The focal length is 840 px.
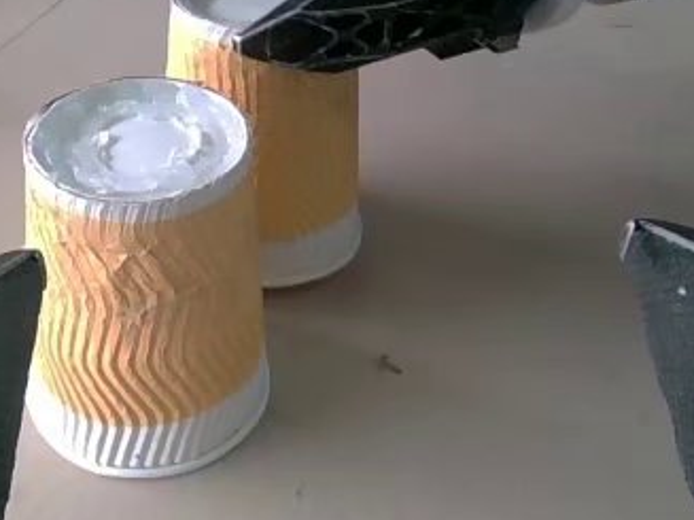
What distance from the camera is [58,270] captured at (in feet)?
0.60

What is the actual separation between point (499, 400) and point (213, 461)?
0.08 m

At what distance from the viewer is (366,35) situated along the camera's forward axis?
22.5 cm

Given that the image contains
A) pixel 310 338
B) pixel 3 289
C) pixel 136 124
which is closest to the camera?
pixel 3 289

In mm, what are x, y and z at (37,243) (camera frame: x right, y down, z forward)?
(-71, -4, 186)

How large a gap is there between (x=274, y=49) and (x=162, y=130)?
0.04 metres

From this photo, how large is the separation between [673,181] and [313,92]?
0.575 feet

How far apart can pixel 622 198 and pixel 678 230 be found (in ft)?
0.79

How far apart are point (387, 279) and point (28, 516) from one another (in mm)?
131

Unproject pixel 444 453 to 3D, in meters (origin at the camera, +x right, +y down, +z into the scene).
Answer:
(0.025, 0.051, 0.229)

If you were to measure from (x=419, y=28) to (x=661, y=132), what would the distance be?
0.18 meters

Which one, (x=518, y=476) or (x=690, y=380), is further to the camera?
(x=518, y=476)

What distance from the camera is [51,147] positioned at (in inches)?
7.08

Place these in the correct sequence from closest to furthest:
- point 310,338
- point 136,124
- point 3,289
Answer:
1. point 3,289
2. point 136,124
3. point 310,338

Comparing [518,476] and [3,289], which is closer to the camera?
[3,289]

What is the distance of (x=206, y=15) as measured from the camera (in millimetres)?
221

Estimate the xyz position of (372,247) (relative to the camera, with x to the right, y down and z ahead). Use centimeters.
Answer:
(0.8, -0.4, 28.7)

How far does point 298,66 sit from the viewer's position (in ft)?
0.72

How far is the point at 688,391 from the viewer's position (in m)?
0.09

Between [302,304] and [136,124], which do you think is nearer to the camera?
[136,124]

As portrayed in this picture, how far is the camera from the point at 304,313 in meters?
0.26

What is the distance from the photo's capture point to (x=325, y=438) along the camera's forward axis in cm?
22.8

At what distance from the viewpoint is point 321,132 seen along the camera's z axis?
236 mm
